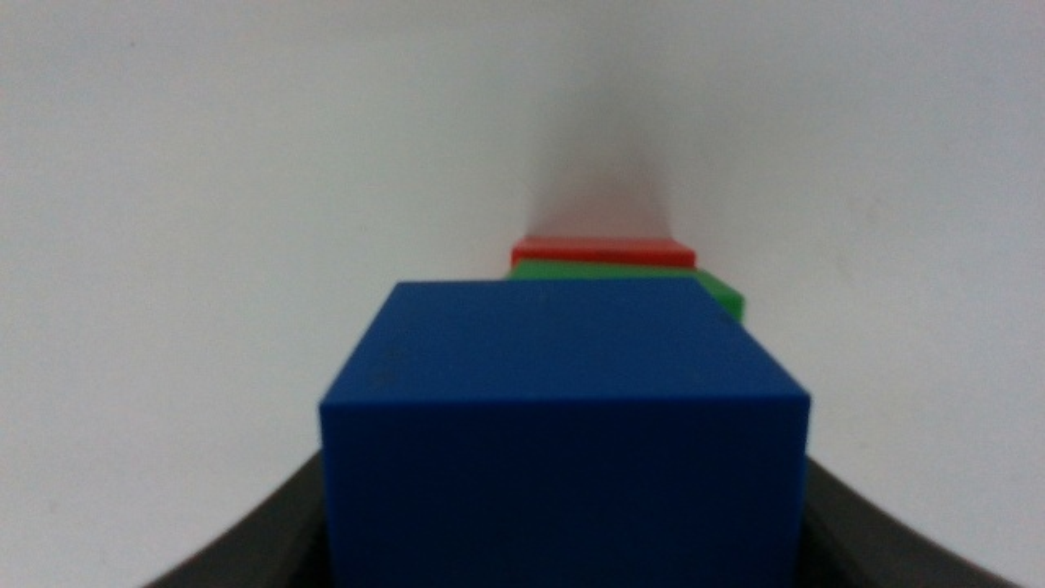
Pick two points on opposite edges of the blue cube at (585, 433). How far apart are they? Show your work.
Physical span ~ 5.6 cm
Edges: (322, 433), (807, 433)
Apparent span = 807 - 322 = 485 px
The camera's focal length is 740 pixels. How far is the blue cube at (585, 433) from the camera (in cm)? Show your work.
Distance = focal length * physical span / apparent span = 740 * 5.6 / 485 = 8.5 cm
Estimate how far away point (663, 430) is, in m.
0.085
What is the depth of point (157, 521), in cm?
24.9
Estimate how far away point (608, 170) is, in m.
0.236
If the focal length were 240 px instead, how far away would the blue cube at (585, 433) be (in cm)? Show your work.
Distance = focal length * physical span / apparent span = 240 * 5.6 / 485 = 2.8 cm
